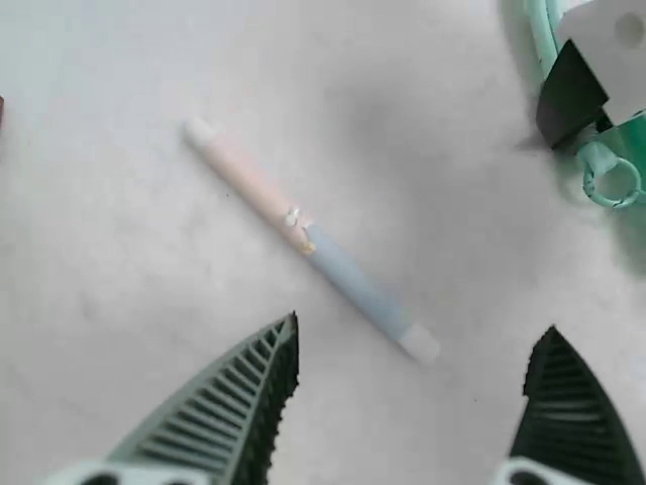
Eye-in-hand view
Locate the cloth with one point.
not in view
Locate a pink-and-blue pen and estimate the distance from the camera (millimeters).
column 308, row 237, 196 mm
